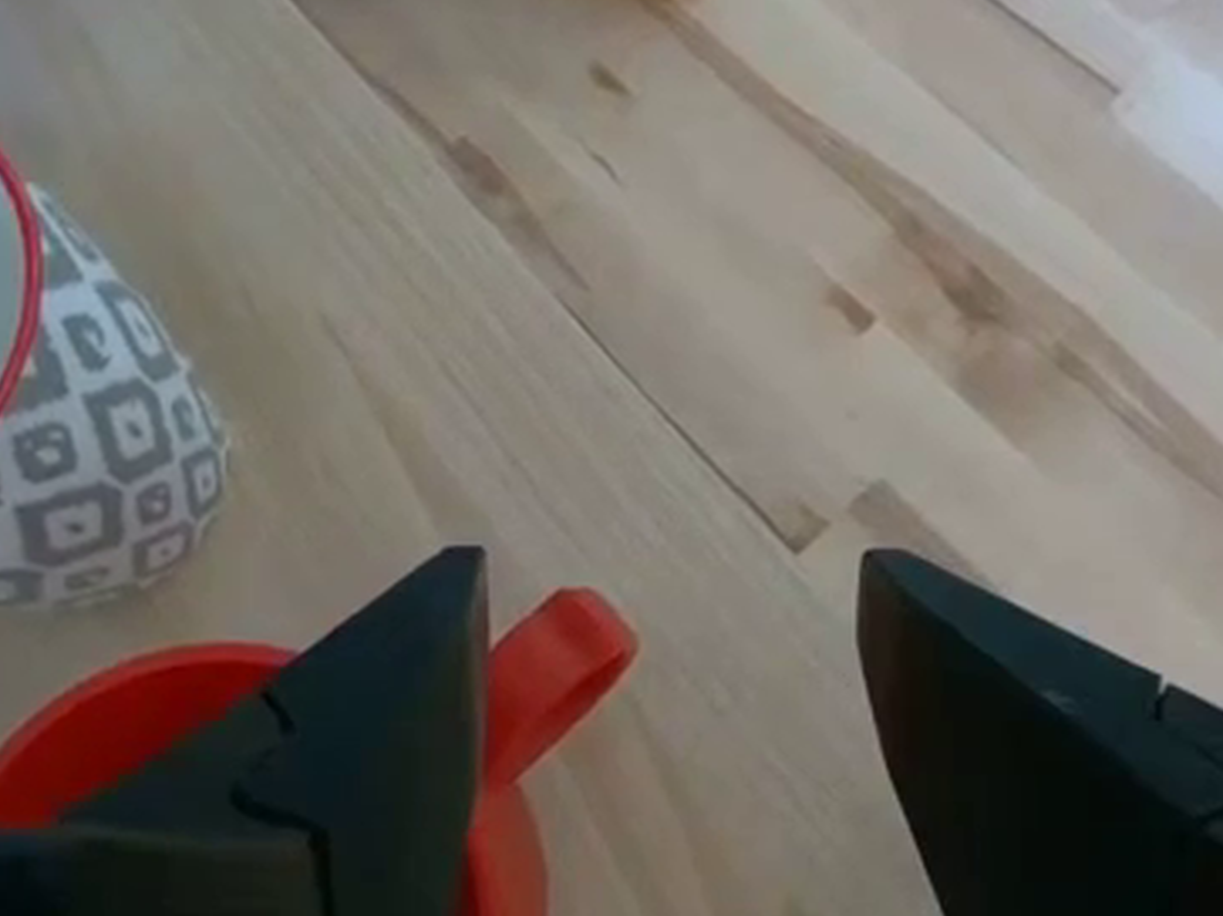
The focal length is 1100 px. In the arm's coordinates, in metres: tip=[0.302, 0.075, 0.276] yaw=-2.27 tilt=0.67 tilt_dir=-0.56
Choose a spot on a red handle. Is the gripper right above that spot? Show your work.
Red handle: at (550, 644)
Spot straight below the gripper: (718, 683)
Gap right in the picture ≈ -0.025 m
Gap up in the picture ≈ 0.001 m
Picture right, in the arm's axes = (cos(yaw), sin(yaw)) = (cos(-2.27), sin(-2.27)) = (-0.644, -0.765)
Picture up, in the arm's axes = (-sin(yaw), cos(yaw)) = (0.765, -0.644)
Move = gap right * picture right + gap up * picture up = -0.025 * (-0.644, -0.765) + 0.001 * (0.765, -0.644) = (0.017, 0.018) m
New position = tip + move = (0.302, 0.075) + (0.017, 0.018) = (0.319, 0.093) m
Distance to move = sqrt(0.017^2 + 0.018^2) = 0.025 m
Lined up (within 0.02 m)? 0.025 >= 0.02, so no
